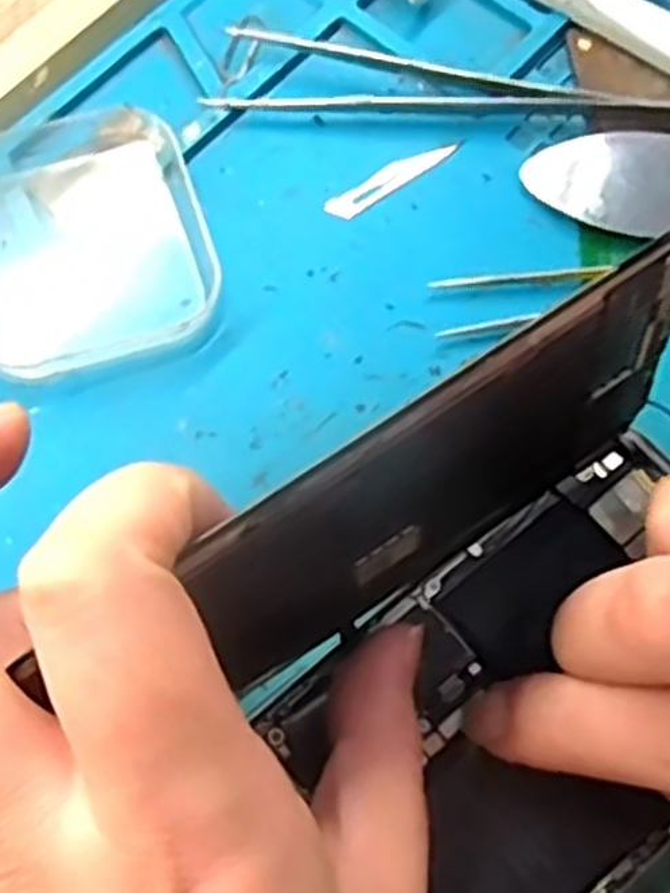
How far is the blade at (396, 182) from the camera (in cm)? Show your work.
Opposite edges: (329, 215), (450, 144)
Real size: about 3.7 cm
Size in pixels = sqrt((450 - 329)^2 + (215 - 144)^2) = 140 px
Focal length: about 930 px
Distance = focal length * real size / size in pixels = 930 * 3.7 / 140 = 24.6 cm
